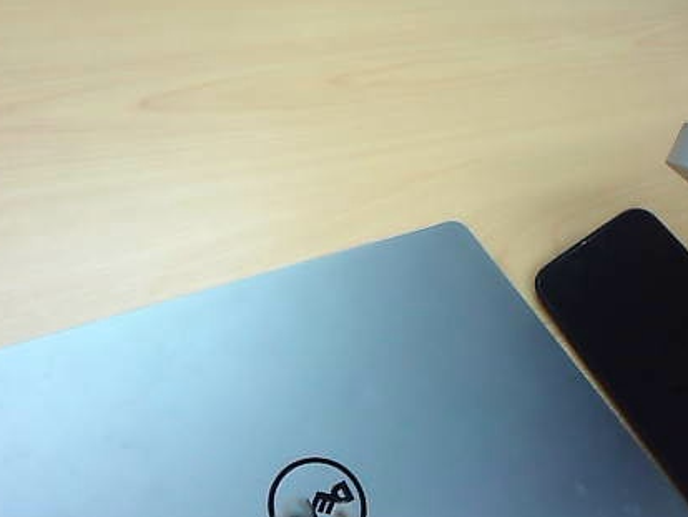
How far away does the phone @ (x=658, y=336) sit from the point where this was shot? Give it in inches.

16.2 in.

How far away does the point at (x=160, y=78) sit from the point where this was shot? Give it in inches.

19.0 in.

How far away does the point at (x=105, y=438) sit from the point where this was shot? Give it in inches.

11.9 in.

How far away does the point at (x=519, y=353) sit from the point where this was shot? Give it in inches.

15.1 in.

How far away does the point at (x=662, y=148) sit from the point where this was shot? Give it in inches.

23.1 in.

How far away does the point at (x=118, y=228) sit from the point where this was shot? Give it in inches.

15.6 in.

